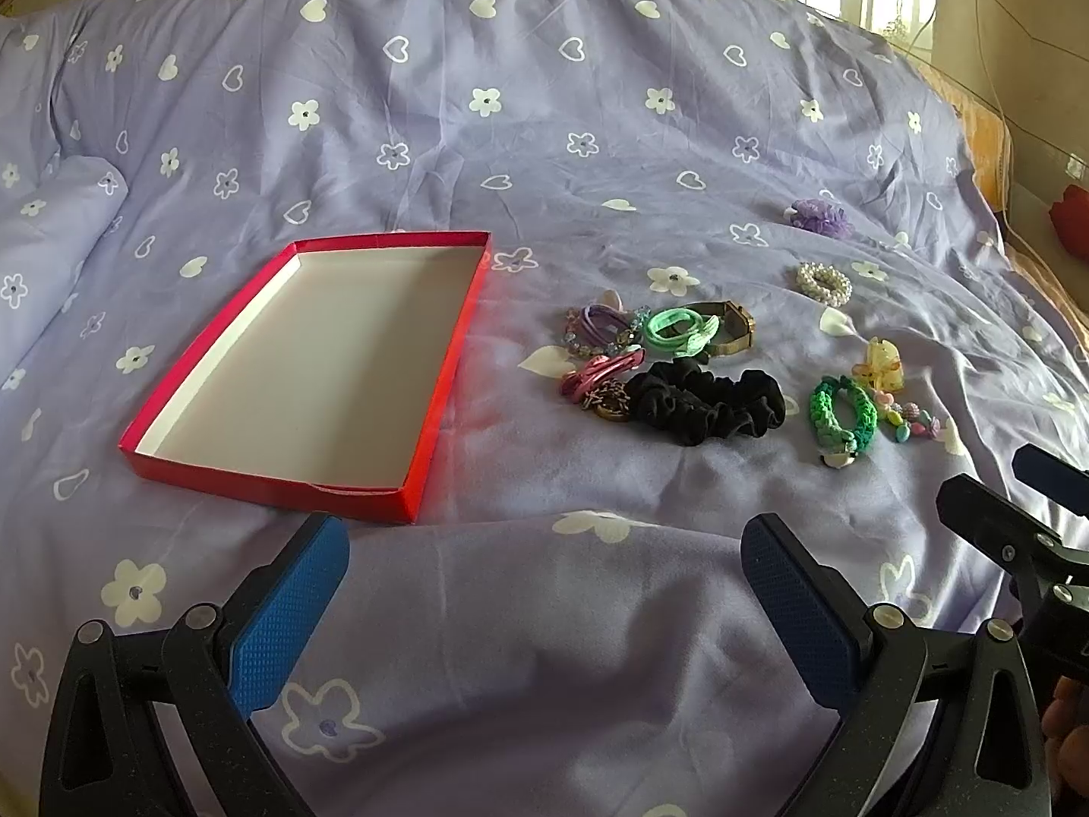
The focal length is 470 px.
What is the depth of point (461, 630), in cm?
14.4
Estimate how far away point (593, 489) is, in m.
0.219
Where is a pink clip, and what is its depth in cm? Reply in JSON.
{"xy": [598, 368], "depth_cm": 27.6}
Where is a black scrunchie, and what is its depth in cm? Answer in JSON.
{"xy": [683, 399], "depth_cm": 24.3}
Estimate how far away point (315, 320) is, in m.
0.352
